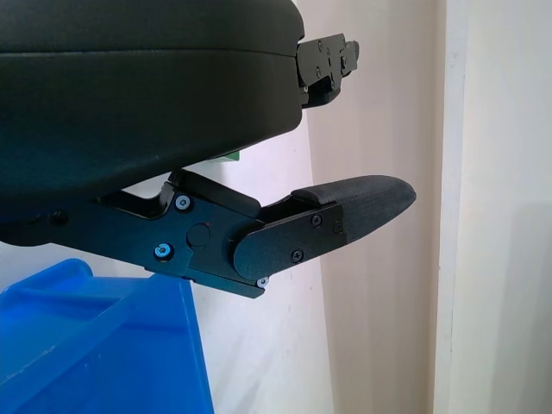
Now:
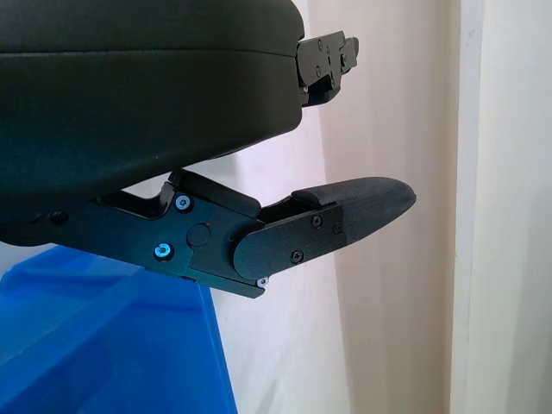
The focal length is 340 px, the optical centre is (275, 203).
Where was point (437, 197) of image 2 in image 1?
[421, 209]
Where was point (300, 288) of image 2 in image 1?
[285, 294]
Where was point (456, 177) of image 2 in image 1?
[439, 190]
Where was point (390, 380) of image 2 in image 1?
[372, 386]
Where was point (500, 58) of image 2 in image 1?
[482, 79]
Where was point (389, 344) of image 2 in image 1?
[372, 350]
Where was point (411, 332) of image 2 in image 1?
[394, 339]
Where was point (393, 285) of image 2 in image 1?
[377, 293]
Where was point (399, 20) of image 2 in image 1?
[389, 39]
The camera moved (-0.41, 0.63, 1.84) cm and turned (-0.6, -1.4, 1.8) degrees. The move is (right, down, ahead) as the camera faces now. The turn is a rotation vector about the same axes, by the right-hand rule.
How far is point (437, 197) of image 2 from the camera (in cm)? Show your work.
In image 1: (421, 209)
Lens distortion: small
Corrected for the turn = (421, 209) rotated by (0.6, 1.4, -1.8) degrees = (431, 201)
Disparity in x = 431 − 437 = -6 px, too small to triangulate
Depth ≈ 65.1 cm
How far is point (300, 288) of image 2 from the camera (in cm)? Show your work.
In image 1: (285, 294)
Lens distortion: small
Corrected for the turn = (285, 294) rotated by (0.6, 1.4, -1.8) degrees = (296, 290)
Disparity in x = 296 − 300 = -4 px, too small to triangulate
Depth ≈ 47.1 cm
